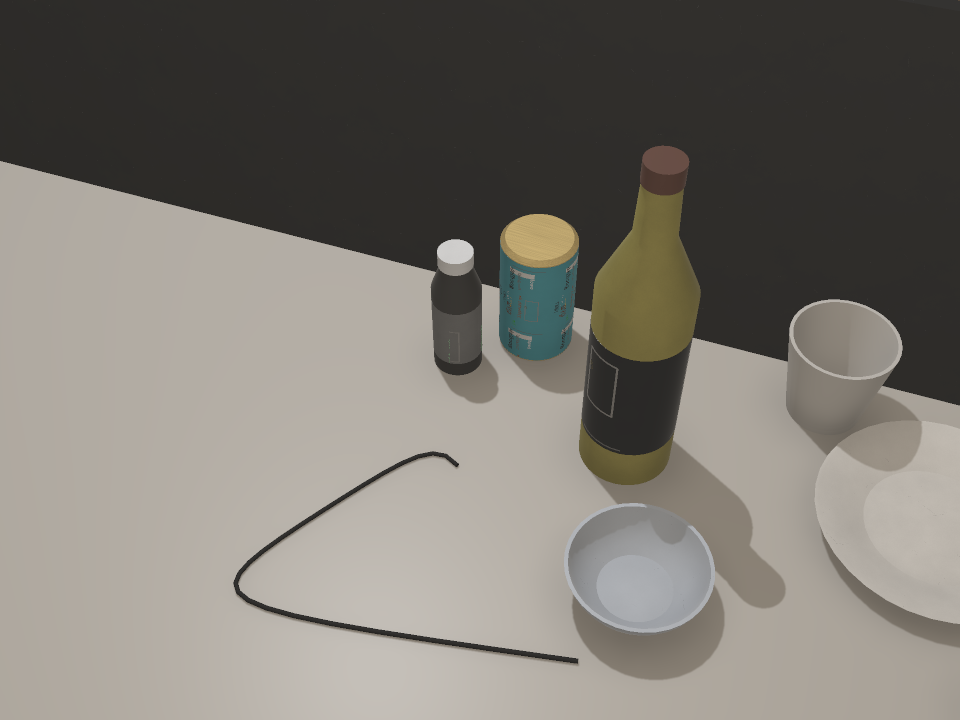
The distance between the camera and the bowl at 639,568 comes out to 34.5in.
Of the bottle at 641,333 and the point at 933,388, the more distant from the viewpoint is the point at 933,388.
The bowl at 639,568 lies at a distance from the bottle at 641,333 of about 7.6in.
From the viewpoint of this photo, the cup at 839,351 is 38.7in away.
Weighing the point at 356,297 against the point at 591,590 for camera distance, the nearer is the point at 591,590.
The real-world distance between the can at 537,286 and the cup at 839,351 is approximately 10.5in.
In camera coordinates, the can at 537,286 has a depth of 37.5in.
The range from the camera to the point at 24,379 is 39.9in.
